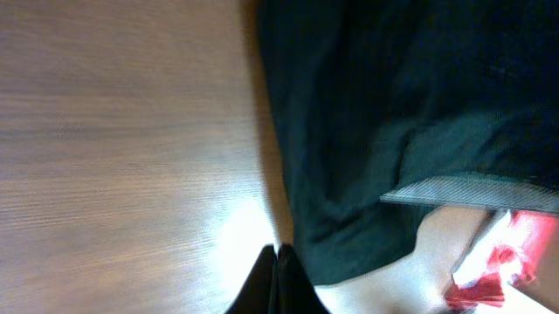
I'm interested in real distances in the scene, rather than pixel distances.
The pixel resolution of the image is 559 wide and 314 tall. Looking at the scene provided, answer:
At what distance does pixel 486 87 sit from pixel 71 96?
0.851 feet

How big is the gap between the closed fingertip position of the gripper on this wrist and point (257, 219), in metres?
0.12

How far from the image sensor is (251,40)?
0.17 m

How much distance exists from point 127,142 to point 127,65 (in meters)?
0.04

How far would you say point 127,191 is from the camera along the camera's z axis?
0.525ft

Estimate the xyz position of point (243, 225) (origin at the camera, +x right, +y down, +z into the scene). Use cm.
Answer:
(-2.7, 5.0, 21.0)

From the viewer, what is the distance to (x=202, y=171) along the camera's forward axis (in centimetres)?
17.9

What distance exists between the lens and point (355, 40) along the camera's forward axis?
0.19 meters

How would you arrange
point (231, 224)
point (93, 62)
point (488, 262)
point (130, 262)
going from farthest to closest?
point (488, 262)
point (231, 224)
point (130, 262)
point (93, 62)

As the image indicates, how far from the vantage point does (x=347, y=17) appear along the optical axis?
0.18 m

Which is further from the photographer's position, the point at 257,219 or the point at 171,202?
the point at 257,219

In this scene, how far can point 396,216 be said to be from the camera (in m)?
0.28

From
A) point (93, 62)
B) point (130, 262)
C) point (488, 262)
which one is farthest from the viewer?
point (488, 262)

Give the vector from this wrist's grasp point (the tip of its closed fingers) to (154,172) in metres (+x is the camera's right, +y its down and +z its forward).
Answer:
(-0.072, -0.025, 0.069)

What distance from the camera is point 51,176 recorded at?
0.458 feet

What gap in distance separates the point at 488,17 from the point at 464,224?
31.7 centimetres

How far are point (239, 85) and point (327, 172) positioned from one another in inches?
3.65

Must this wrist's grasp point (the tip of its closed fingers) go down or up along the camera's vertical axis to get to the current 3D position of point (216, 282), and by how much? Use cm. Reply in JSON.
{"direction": "down", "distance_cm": 6.1}

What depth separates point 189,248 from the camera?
193mm

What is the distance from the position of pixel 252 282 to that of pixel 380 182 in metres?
0.17

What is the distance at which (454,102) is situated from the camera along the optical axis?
0.666ft

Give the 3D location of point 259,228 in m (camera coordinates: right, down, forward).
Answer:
(-0.016, 0.054, 0.218)

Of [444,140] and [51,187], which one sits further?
[444,140]

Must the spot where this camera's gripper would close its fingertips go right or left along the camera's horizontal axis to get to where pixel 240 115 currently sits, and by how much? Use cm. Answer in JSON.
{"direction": "left", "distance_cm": 2.4}

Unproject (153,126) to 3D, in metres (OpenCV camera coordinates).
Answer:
(-0.070, -0.017, 0.156)

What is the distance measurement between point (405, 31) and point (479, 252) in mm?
450

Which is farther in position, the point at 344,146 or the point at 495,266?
the point at 495,266
